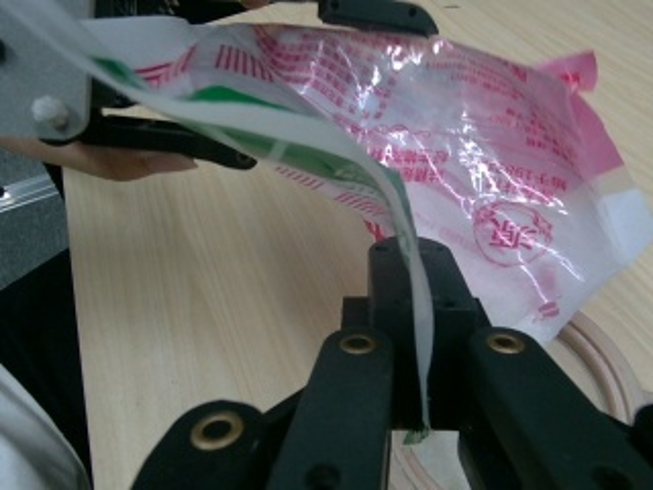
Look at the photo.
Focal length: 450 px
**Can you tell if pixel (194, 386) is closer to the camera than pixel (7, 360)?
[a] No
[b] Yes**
b

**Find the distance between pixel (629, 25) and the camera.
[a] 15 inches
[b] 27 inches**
a

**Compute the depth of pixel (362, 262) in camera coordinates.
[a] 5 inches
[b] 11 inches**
b

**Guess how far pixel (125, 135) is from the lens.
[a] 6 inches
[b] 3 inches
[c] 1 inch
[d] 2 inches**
a

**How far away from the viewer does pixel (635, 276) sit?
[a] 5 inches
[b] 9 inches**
b

